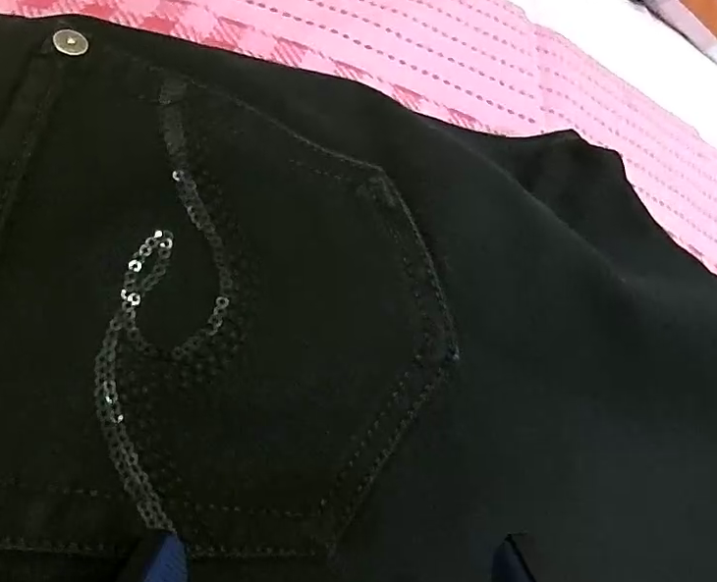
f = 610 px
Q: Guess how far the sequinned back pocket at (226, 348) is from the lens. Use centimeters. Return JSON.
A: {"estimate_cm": 14.0}
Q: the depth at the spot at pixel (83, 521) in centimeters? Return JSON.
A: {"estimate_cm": 11.0}
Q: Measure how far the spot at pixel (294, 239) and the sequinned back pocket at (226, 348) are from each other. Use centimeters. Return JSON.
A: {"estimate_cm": 3.5}
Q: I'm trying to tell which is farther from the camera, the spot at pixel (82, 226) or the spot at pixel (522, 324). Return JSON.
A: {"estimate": "spot at pixel (522, 324)"}
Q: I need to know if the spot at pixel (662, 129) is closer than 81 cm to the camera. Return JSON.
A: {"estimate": true}
